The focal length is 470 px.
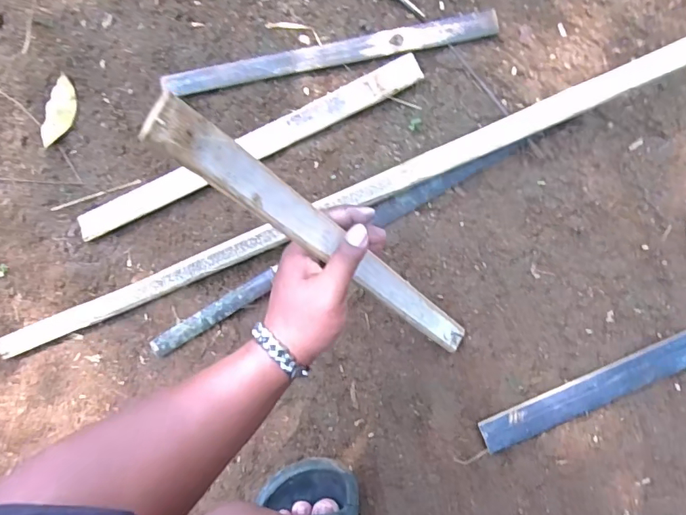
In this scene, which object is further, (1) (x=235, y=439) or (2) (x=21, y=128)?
(2) (x=21, y=128)

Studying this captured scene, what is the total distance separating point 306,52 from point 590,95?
33.6 centimetres

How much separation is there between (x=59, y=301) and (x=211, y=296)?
0.21 meters

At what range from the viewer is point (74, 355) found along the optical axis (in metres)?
0.61

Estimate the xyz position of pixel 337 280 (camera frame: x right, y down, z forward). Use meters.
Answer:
(-0.005, 0.018, 0.360)

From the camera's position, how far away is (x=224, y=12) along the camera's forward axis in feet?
2.06

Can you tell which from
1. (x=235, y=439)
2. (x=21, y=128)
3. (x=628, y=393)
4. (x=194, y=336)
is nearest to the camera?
(x=235, y=439)

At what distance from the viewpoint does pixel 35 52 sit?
662 mm

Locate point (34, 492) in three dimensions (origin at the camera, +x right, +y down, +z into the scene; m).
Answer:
(-0.176, 0.134, 0.268)

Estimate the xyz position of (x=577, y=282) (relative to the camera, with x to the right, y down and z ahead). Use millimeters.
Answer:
(266, 29, 536)

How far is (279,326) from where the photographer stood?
1.201ft

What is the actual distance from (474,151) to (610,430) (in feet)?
1.12

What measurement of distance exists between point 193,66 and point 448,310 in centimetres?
46.0

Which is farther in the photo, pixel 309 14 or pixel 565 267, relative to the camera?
pixel 309 14

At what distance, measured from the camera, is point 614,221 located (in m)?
0.54

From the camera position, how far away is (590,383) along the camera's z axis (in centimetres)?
51.4

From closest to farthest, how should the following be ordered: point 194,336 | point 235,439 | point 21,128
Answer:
point 235,439
point 194,336
point 21,128

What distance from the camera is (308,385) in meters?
0.57

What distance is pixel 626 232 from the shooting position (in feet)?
1.76

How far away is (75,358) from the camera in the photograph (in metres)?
0.61

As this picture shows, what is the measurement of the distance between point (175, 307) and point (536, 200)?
455mm

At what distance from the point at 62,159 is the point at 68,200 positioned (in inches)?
2.25

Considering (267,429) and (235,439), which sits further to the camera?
(267,429)
